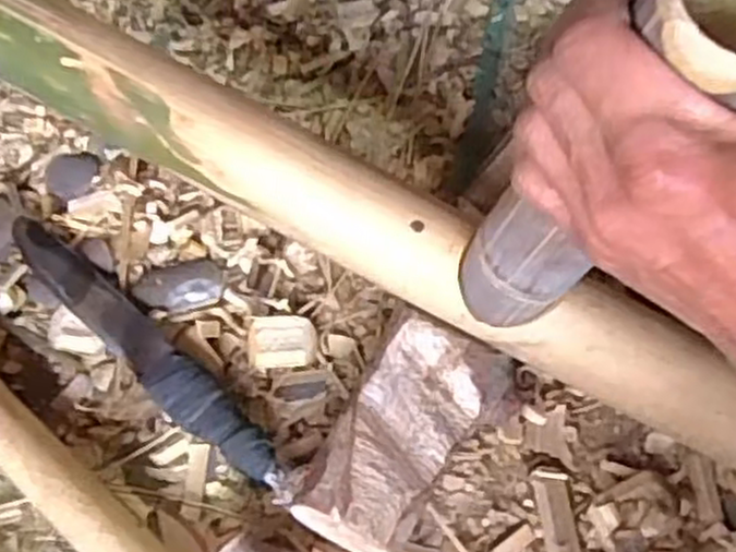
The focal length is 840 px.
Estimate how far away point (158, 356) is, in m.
0.551
